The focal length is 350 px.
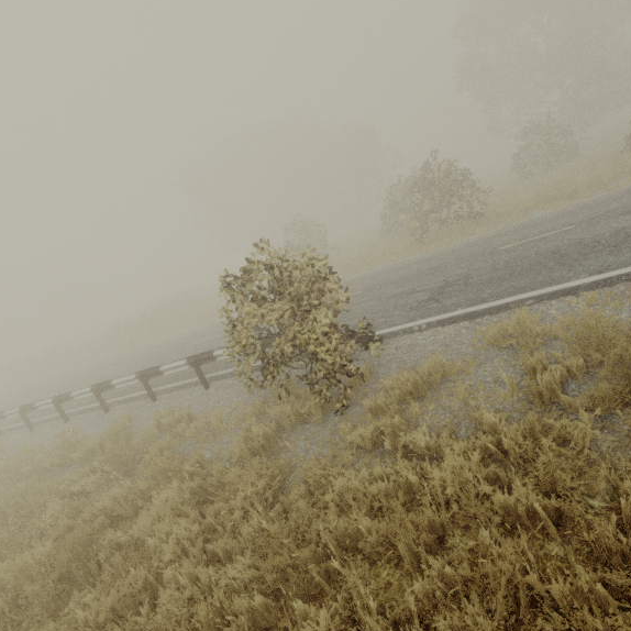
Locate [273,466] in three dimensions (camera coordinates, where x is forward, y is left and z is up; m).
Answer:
(4.80, 0.58, -2.04)

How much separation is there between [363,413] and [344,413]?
0.34m

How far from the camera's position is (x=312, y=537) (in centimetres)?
350

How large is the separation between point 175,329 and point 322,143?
3225 cm

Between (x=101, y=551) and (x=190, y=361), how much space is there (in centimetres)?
502

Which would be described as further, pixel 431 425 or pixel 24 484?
pixel 24 484

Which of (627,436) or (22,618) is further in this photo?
(22,618)

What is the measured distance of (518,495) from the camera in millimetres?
3086

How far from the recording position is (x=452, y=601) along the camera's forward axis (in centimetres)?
276

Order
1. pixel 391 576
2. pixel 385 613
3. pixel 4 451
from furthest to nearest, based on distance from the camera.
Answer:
pixel 4 451 > pixel 391 576 > pixel 385 613

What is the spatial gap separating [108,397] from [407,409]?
1080 cm

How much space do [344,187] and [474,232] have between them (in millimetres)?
33871

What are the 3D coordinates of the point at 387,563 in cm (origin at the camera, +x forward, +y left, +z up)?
(330, -66, -228)

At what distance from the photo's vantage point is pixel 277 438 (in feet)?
18.6

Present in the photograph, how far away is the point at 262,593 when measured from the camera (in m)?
3.31

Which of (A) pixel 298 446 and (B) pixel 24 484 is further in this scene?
(B) pixel 24 484

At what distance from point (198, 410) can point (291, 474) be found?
13.1ft

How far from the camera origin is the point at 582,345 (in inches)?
176

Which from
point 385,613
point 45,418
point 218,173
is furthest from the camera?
point 218,173

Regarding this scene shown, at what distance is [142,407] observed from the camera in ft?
32.6

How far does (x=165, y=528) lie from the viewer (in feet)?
14.1

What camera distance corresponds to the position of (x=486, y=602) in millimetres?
2728
